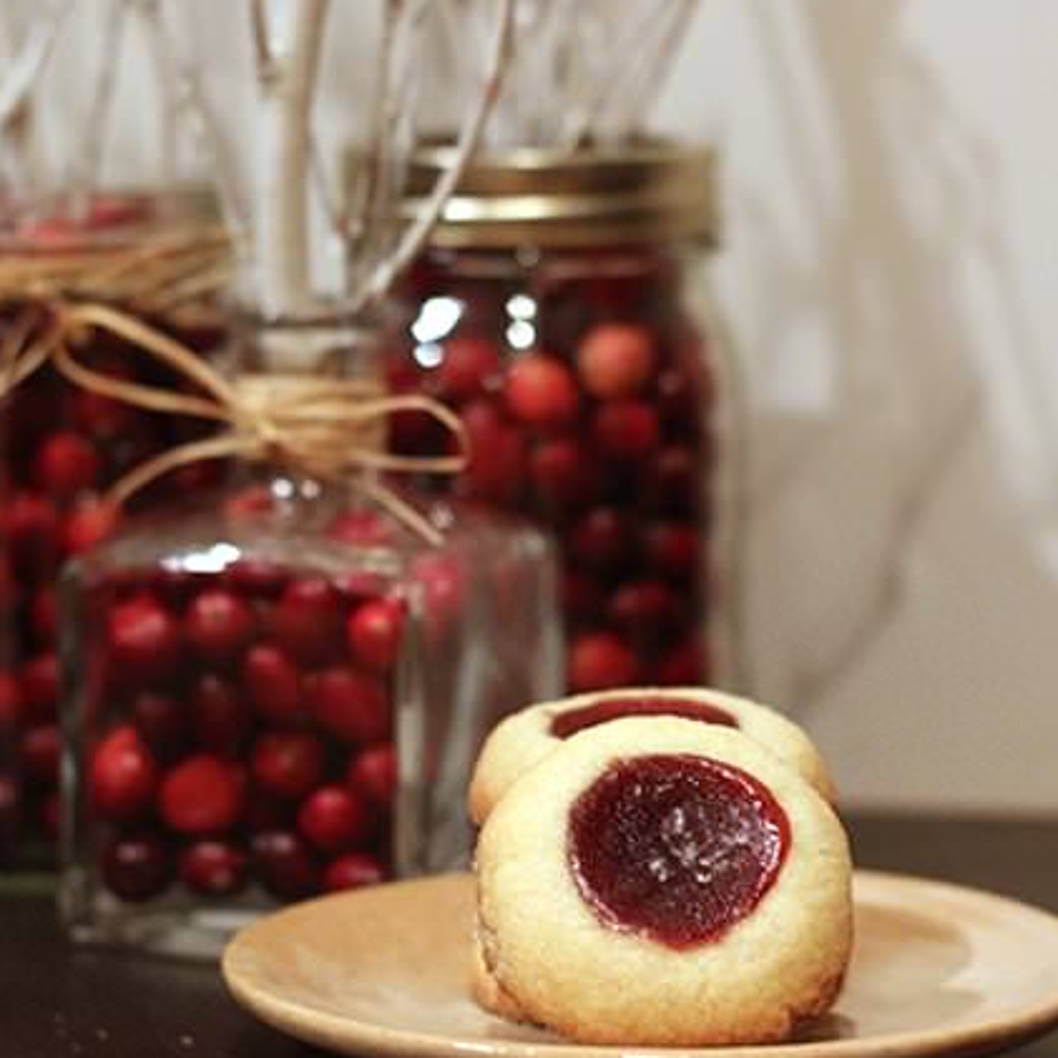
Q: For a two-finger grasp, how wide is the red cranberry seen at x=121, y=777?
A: 15 mm
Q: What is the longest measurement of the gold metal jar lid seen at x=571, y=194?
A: 69 mm
